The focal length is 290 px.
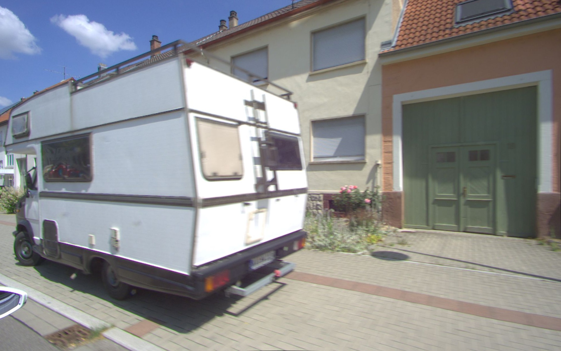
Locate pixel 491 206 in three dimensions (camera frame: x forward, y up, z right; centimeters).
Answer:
(709, -61, 519)

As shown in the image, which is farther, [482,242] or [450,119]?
[450,119]

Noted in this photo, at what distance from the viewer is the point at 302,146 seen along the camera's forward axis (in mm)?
4322

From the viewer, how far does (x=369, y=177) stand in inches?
336

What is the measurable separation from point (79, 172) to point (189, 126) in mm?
3061

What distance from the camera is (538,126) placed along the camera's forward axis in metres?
6.60

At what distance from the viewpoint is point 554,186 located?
6306mm

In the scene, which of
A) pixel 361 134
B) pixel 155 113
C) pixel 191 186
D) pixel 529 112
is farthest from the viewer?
pixel 361 134

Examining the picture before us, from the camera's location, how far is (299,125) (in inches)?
171

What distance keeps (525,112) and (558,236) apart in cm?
276

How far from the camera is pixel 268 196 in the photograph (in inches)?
124

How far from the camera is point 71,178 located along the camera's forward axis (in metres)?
4.38

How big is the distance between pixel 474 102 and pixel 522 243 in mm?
3399

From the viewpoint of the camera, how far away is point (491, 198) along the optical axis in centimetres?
707

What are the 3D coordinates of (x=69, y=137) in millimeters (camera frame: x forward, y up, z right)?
(3724, 547, -2748)

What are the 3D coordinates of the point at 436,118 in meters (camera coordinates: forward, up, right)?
(7.76, 1.61, 4.20)

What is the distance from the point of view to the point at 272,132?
3.63 metres

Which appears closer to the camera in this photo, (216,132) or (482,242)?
(216,132)

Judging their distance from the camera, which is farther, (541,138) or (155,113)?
(541,138)

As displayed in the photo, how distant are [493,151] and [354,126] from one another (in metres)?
3.60

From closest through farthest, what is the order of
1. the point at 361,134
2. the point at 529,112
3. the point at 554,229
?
the point at 554,229 → the point at 529,112 → the point at 361,134

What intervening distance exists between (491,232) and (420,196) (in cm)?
177

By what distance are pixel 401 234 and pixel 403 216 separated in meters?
0.79
